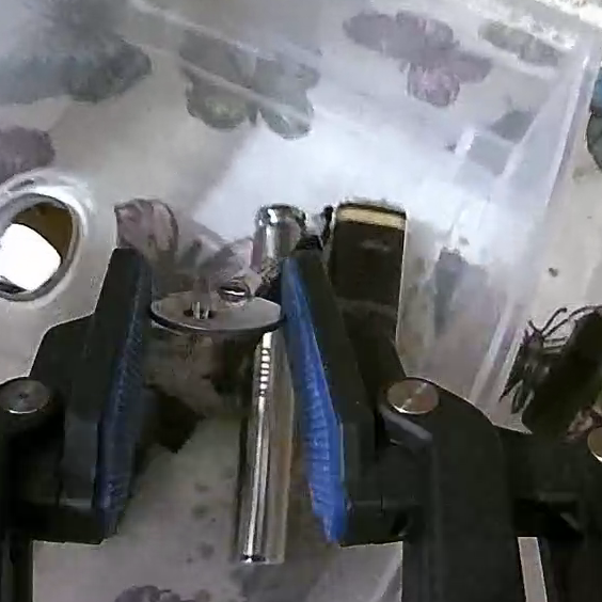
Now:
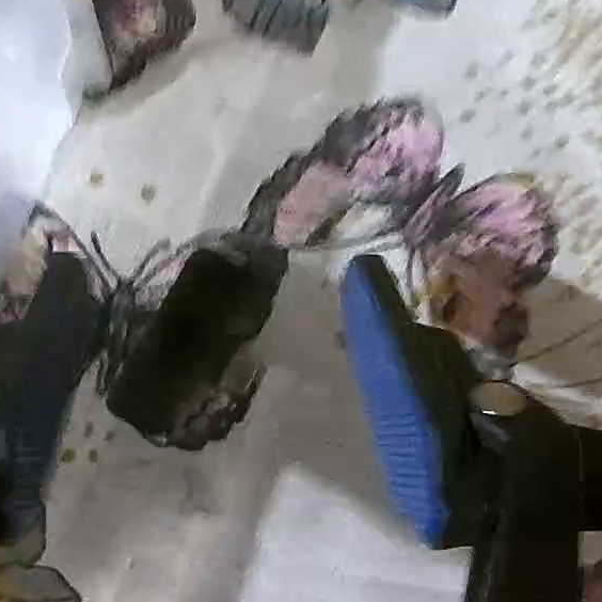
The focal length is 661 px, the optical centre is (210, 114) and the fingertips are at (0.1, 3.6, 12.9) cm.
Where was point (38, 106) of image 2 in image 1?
[468, 192]
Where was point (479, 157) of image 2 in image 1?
out of view
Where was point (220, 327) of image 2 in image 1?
[594, 370]
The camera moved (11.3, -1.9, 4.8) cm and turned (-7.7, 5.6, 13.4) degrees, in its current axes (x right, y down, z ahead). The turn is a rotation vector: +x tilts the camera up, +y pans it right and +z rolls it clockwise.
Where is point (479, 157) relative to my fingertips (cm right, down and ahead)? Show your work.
Same point in image 1: out of view, so can't triangulate
Depth by eye ~ 15.8 cm
Right of the camera ~ 6.9 cm
Down from the camera ~ 1.1 cm
Offset = (right, down, depth) - fingertips = (6.9, 1.1, 15.8) - (0.1, 3.6, 12.9) = (6.8, -2.5, 2.9) cm
Would the fingertips close on that exact spot? no
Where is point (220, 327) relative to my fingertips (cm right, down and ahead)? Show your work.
Same point in image 1: (594, 370)
Lens distortion: too large to triangulate
Depth by eye ~ 14.2 cm
Right of the camera ~ 0.2 cm
Down from the camera ~ 4.8 cm
Offset = (right, down, depth) - fingertips = (0.2, 4.8, 14.2) - (0.1, 3.6, 12.9) = (0.1, 1.2, 1.3) cm
Would the fingertips close on that exact spot? maybe
